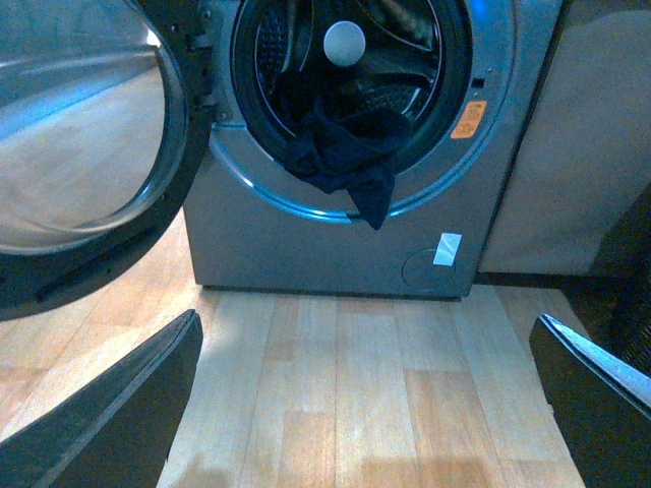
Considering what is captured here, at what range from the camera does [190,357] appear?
95 millimetres

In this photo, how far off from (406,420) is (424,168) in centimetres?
45.7

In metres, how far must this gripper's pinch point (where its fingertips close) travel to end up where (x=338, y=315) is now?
0.814

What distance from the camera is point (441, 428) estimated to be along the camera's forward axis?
69.6 cm

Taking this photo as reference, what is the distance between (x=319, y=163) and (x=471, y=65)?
0.296m

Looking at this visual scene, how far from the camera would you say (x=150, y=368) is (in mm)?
78

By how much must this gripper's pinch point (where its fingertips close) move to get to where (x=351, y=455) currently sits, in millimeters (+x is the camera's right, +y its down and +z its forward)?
(32, 311, 544)

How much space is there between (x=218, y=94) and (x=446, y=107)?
0.393 meters

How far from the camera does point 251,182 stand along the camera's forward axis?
0.780 meters

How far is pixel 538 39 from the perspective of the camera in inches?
25.21

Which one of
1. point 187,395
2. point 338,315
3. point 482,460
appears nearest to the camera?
point 187,395

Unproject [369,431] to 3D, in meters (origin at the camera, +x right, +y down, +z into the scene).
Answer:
(0.076, 0.307, 0.684)

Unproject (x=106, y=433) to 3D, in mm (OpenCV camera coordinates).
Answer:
(-35, 29, 64)

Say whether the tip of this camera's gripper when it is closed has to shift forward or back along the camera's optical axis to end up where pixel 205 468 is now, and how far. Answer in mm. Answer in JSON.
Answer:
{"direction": "forward", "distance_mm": 512}

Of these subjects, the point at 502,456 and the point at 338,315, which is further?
the point at 338,315

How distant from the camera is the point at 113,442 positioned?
0.066 m

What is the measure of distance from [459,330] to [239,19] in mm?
734

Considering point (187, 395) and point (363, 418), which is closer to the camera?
point (187, 395)

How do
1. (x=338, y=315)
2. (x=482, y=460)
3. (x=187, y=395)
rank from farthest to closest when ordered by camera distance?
(x=338, y=315)
(x=482, y=460)
(x=187, y=395)

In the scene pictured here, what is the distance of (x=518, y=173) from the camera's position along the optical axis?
80.9 cm

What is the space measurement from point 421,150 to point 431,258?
9.80 inches

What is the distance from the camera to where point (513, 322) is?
0.923 meters

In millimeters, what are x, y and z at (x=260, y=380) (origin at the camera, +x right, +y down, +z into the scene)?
(-119, 243, 754)

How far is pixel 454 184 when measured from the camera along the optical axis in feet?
2.552

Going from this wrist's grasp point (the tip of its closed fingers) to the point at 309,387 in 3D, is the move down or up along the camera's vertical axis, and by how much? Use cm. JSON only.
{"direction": "down", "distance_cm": 23.6}

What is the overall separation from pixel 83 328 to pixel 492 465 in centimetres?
80.5
